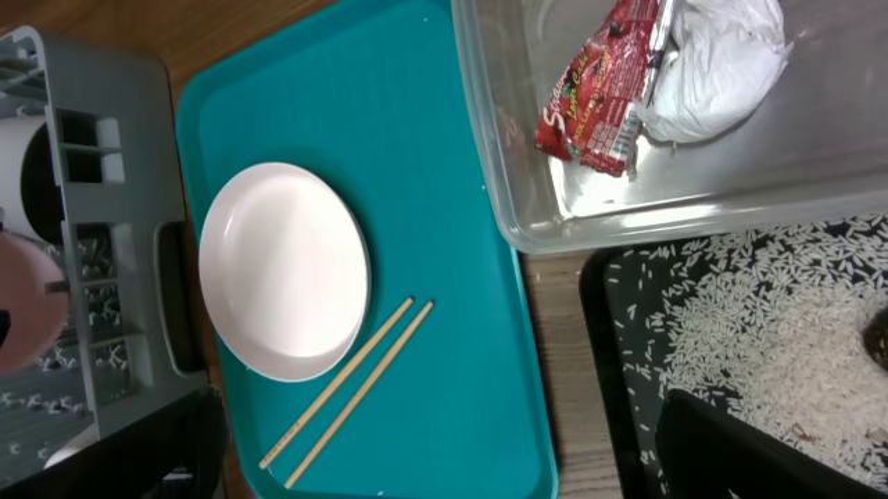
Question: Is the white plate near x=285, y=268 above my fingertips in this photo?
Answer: yes

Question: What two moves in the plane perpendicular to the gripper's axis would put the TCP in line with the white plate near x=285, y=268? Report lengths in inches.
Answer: left: 5.6 inches / down: 4.5 inches

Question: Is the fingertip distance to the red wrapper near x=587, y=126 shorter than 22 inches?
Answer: yes

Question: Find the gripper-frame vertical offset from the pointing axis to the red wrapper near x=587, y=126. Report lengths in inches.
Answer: up: 1.0 inches

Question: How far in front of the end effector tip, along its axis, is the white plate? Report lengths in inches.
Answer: 11.3 inches

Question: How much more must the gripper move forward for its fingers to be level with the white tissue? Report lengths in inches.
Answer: 6.7 inches

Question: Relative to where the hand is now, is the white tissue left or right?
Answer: right

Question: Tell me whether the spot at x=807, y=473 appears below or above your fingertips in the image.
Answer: below

